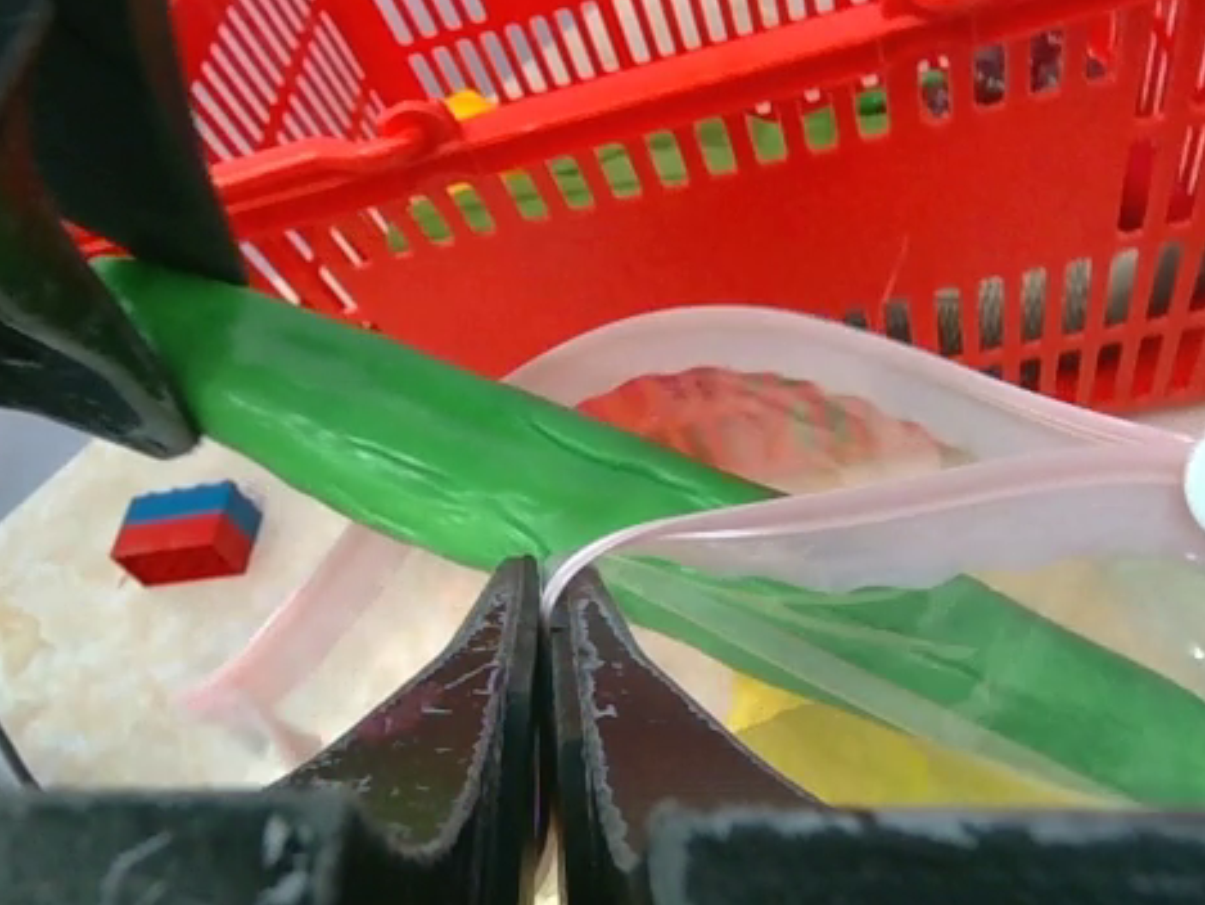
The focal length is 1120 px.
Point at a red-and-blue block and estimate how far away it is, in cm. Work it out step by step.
Pixel: (188, 533)
Edges: (115, 543), (260, 525)
Apparent size = √((260 - 115)² + (543 - 525)²) = 146 px
Real size ≈ 7.4 cm
Depth = focal length × real size / apparent size = 1120 × 7.4 / 146 = 56.8 cm
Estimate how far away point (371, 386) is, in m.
0.197
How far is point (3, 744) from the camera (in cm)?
55.2
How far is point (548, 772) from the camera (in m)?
0.106
